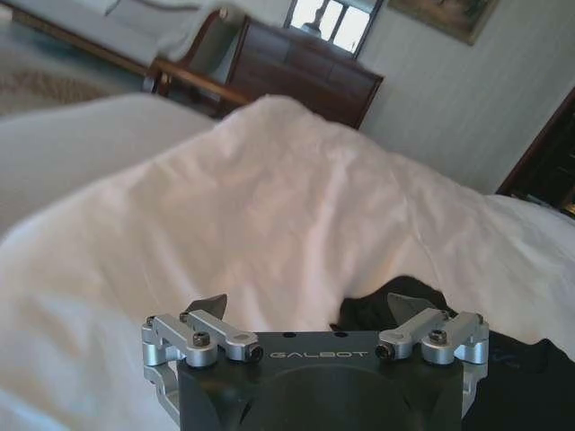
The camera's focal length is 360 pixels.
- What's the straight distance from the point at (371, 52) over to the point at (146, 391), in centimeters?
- 333.3 cm or so.
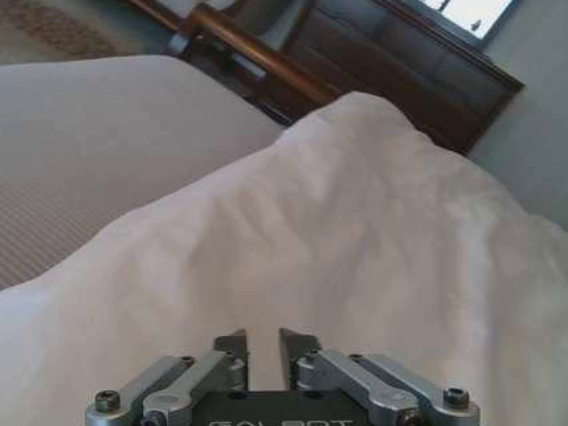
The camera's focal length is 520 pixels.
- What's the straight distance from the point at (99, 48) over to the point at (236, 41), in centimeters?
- 128.4 cm or so.
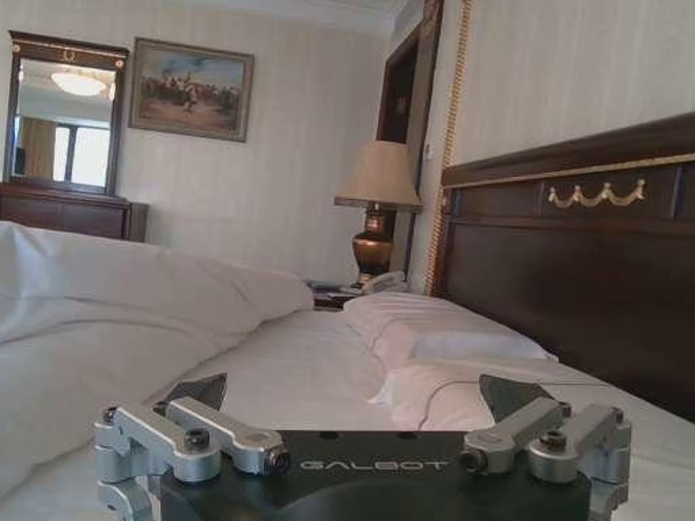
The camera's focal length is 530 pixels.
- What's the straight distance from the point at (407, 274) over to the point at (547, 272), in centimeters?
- 135.6 cm or so.
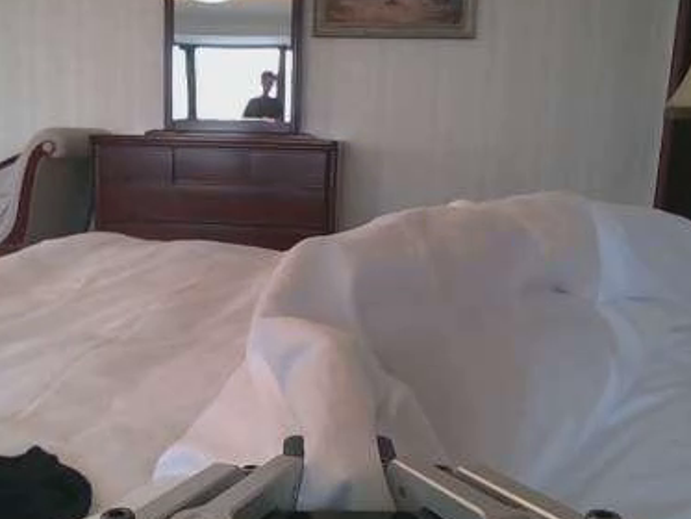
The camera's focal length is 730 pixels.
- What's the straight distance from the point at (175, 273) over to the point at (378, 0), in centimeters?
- 256.8 cm or so.
